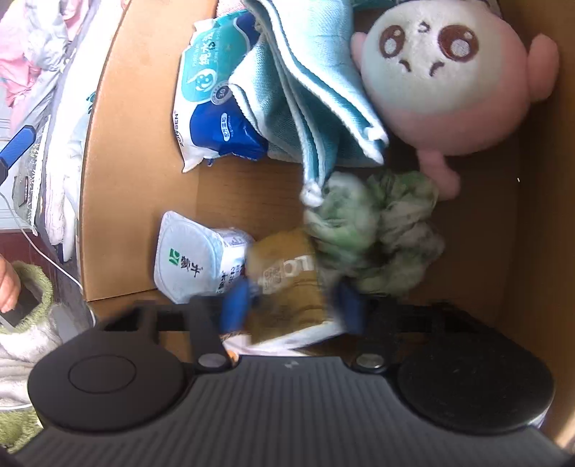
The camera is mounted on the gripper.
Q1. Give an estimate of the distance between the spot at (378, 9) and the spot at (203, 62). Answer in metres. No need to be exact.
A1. 0.15 metres

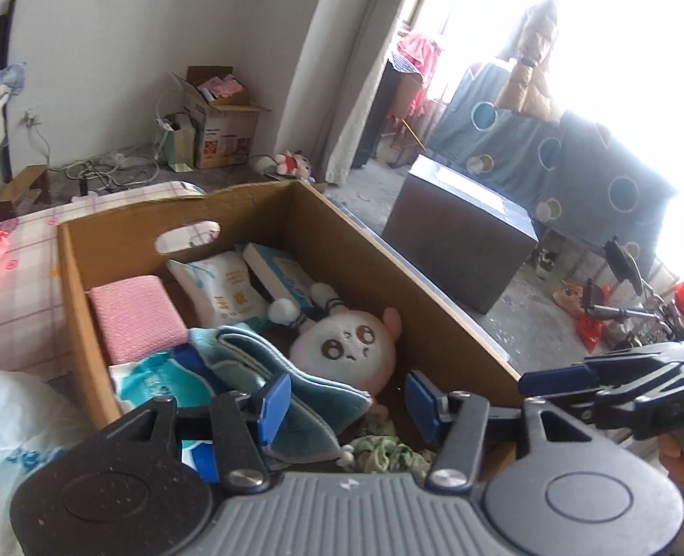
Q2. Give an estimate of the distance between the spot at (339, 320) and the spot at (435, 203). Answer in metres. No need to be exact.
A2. 1.02 metres

